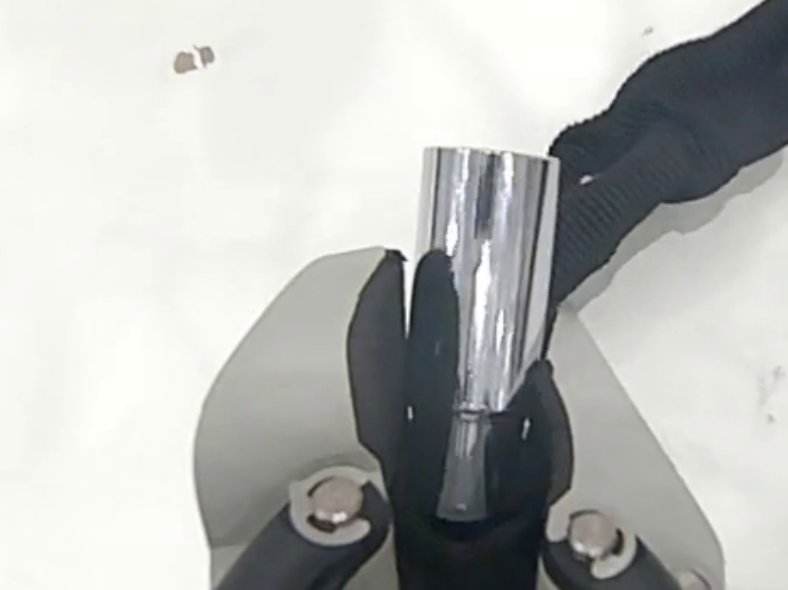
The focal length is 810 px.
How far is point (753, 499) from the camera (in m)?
0.134
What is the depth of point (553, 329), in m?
0.120
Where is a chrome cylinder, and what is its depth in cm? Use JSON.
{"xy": [488, 211], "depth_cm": 11.2}
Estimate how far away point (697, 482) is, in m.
0.137
